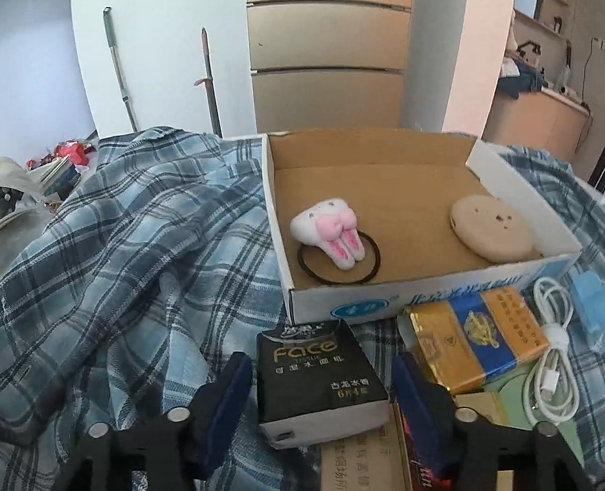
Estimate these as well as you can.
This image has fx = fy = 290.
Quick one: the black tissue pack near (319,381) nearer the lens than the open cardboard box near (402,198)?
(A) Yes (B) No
A
